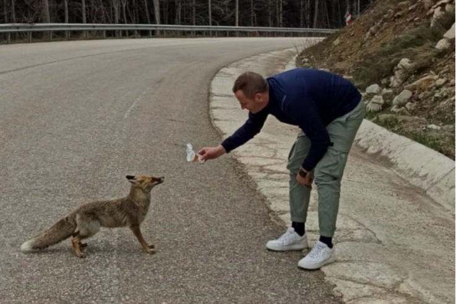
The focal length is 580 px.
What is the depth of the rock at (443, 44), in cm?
917.2
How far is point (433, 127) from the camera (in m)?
7.12
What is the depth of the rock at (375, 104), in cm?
896.9
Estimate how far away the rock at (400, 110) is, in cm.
837.5
